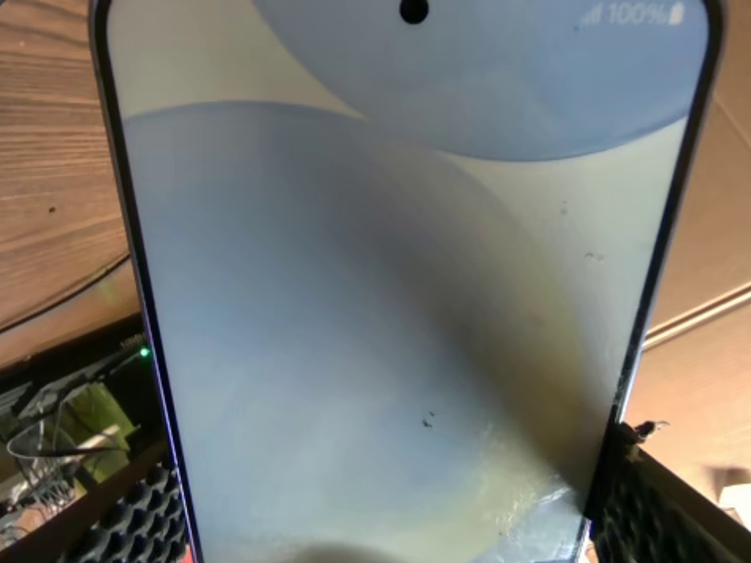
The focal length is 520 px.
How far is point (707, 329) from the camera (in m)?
0.788
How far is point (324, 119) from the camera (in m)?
0.068
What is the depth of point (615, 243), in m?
0.073
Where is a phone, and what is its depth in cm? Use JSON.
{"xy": [403, 160], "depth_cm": 7.0}
